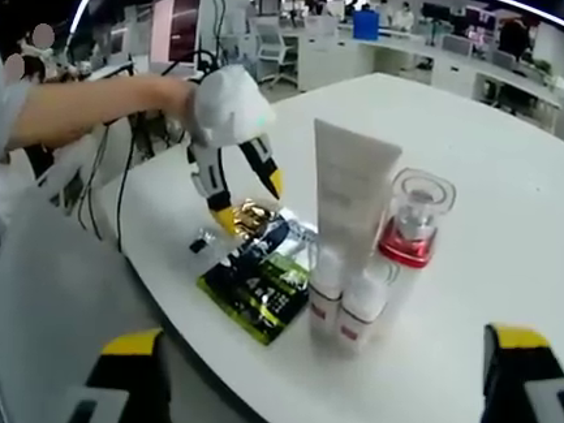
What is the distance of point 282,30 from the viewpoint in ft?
9.343

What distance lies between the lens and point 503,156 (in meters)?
0.480

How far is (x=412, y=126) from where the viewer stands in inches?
23.34

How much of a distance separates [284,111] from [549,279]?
26.84 inches

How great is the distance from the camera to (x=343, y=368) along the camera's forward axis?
0.700 feet

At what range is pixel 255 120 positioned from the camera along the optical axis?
0.244m

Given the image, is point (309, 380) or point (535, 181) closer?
point (309, 380)

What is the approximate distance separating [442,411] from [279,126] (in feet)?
1.955

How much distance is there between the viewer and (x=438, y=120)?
62.8cm

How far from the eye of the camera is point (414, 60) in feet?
10.440

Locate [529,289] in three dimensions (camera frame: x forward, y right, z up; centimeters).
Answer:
(23.1, 30.9, -10.3)

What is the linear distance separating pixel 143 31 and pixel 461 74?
368.3 cm

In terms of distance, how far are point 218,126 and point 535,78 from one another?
3620mm

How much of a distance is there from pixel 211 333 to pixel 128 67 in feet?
4.854

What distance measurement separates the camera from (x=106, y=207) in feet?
1.399

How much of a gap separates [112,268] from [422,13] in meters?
5.087

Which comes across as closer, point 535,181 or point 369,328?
point 369,328

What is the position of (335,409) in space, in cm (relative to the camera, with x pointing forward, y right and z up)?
(18.5, 3.8, -16.9)

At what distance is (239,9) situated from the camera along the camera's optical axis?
121.83 inches

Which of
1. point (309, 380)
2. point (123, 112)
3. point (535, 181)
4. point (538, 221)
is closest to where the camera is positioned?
point (309, 380)

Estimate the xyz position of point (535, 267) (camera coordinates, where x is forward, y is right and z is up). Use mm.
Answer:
(252, 348, -81)

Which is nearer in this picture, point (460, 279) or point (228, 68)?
point (228, 68)

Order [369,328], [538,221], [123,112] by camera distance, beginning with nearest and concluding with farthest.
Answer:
[369,328] → [123,112] → [538,221]
